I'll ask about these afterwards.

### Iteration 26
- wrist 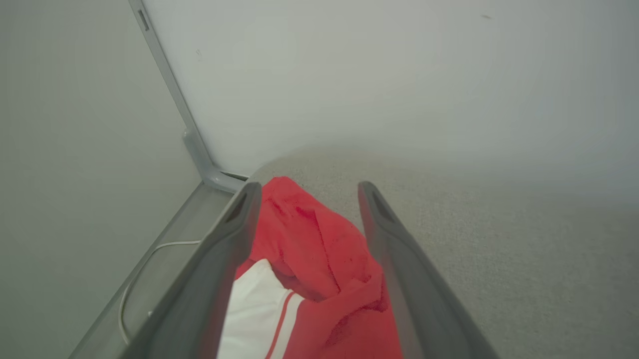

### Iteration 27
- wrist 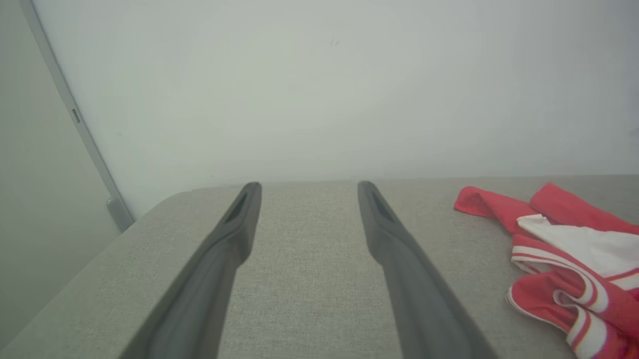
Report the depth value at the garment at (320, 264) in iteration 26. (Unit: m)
0.20 m.

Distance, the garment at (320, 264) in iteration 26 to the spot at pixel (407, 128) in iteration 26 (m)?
0.36 m.

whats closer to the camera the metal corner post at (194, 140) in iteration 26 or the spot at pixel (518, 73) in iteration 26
The spot at pixel (518, 73) in iteration 26.

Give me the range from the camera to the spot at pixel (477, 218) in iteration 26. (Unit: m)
0.28 m.

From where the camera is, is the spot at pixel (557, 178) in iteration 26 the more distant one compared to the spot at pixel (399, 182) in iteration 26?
Yes.

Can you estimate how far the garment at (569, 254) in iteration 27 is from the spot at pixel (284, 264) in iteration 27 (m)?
0.29 m.

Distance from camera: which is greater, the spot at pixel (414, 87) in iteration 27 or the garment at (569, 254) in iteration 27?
The spot at pixel (414, 87) in iteration 27.

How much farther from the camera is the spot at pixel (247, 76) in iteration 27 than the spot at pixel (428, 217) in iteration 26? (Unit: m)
0.29 m.

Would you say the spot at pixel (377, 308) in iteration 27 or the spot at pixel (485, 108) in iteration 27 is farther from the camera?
The spot at pixel (485, 108) in iteration 27.

